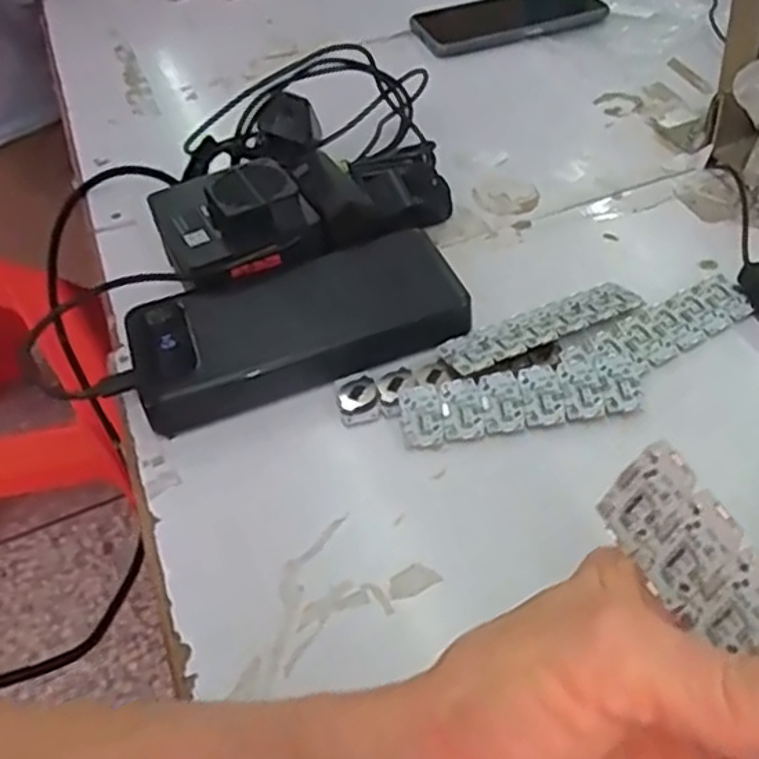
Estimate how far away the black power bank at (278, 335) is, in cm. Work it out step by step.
Edge pixels: (134, 379), (455, 273)
Actual span ~ 16.4 cm
Span in the image = sqrt((455 - 134)**2 + (379 - 273)**2) = 338 px
Focal length ~ 830 px
Distance from the camera = focal length * actual span / span in the image = 830 * 16.4 / 338 = 40.3 cm
